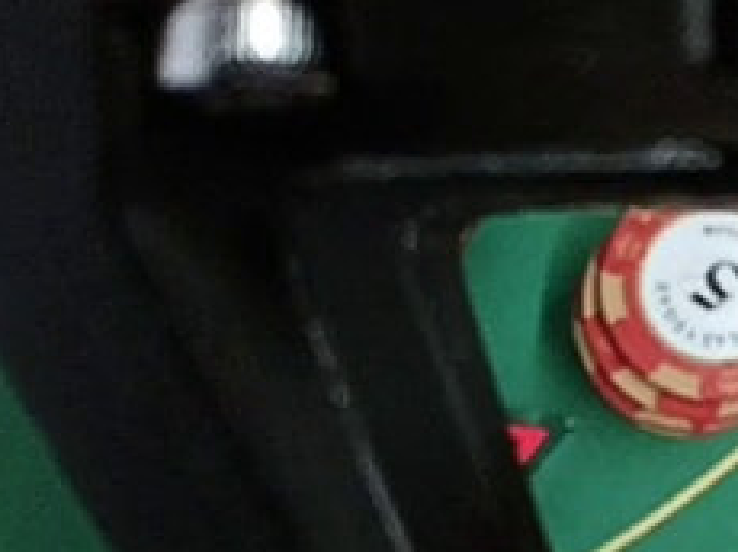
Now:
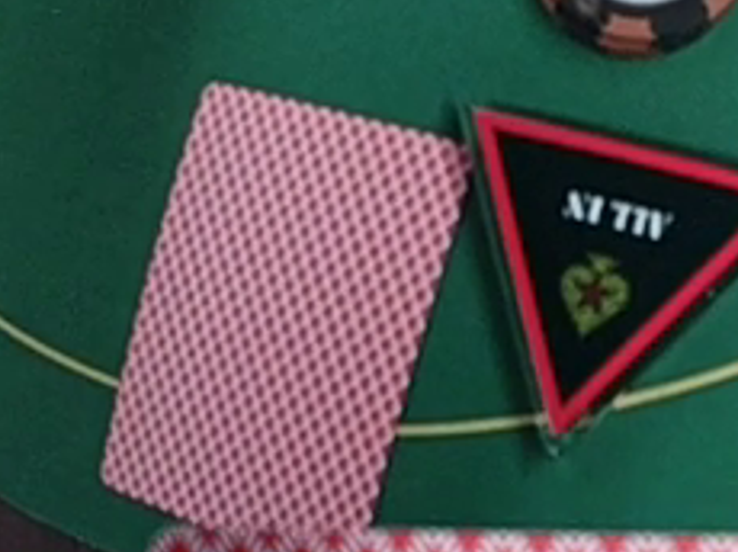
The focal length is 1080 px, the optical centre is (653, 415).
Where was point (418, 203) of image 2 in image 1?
hidden
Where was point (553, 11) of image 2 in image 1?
hidden
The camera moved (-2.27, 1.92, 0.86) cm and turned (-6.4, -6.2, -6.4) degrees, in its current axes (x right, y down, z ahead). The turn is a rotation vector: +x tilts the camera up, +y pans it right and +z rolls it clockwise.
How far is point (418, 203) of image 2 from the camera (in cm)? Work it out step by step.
Same point in image 1: hidden, so can't triangulate
Depth ~ 20.1 cm
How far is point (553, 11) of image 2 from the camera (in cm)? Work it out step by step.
Same point in image 1: hidden, so can't triangulate
Depth ~ 19.2 cm
